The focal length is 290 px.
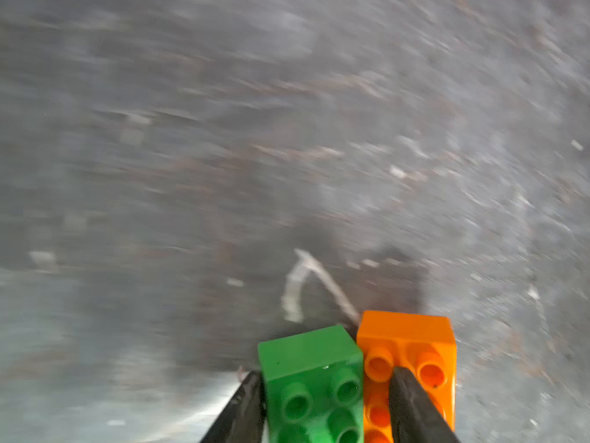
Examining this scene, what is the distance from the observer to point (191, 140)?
9.4cm

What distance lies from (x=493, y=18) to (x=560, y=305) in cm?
12.9

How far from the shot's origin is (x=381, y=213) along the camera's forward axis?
0.108 metres

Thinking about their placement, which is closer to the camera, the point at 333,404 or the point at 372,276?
the point at 333,404

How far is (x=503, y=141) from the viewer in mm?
114

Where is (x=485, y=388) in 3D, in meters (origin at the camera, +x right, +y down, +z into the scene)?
(0.091, 0.075, 0.129)

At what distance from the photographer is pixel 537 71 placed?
113mm

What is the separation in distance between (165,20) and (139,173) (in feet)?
0.136

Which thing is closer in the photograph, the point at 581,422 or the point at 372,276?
the point at 372,276

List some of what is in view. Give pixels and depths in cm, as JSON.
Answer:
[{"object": "adjoining orange brick", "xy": [408, 339], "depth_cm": 8.5}, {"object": "green brick", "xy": [310, 410], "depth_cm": 8.1}]

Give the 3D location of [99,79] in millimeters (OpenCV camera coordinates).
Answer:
(-53, -37, 88)

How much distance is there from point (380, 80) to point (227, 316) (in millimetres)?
94

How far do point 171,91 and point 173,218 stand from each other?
0.035 meters

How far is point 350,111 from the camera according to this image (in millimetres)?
101

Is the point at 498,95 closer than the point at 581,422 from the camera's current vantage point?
Yes

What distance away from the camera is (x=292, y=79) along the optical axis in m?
0.097

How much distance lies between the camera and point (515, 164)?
0.116 m

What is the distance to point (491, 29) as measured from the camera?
107mm
